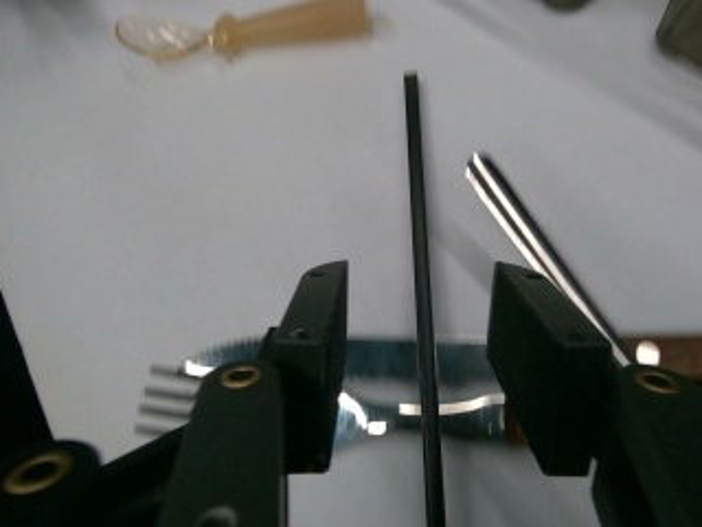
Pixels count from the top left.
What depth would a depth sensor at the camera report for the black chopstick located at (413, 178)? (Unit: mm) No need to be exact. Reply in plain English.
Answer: The camera sees the black chopstick located at (413, 178) at a depth of 182 millimeters.
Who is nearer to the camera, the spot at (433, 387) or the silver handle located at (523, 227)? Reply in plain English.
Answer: Out of the spot at (433, 387) and the silver handle located at (523, 227), closest to the camera is the spot at (433, 387).
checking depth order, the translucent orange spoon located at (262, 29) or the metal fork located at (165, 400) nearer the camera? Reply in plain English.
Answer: In the depth comparison of the translucent orange spoon located at (262, 29) and the metal fork located at (165, 400), the closer one is the metal fork.
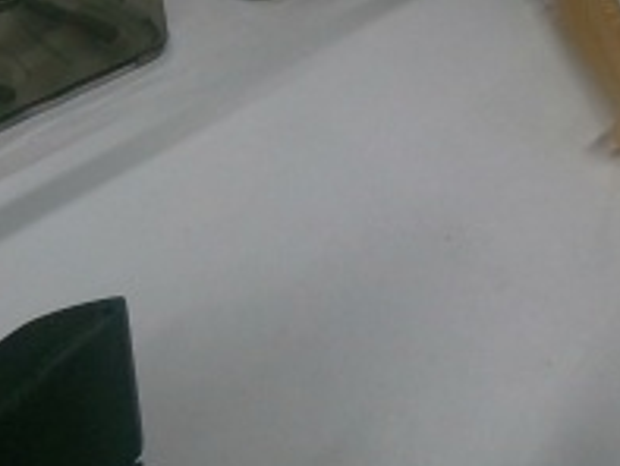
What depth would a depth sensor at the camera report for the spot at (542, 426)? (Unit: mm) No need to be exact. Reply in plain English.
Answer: The camera sees the spot at (542, 426) at a depth of 137 millimeters.
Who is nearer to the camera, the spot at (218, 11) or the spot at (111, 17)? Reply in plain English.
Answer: Out of the spot at (218, 11) and the spot at (111, 17), closest to the camera is the spot at (111, 17).
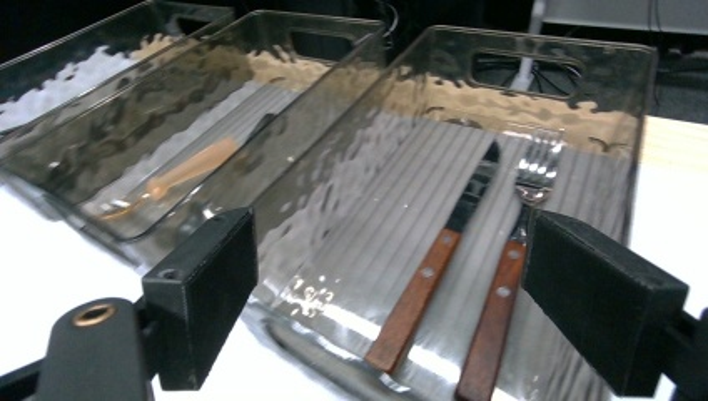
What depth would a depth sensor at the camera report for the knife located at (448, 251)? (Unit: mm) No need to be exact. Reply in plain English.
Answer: The camera sees the knife located at (448, 251) at a depth of 230 millimeters.
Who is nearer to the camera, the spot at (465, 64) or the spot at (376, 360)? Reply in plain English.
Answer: Out of the spot at (465, 64) and the spot at (376, 360), closest to the camera is the spot at (376, 360).
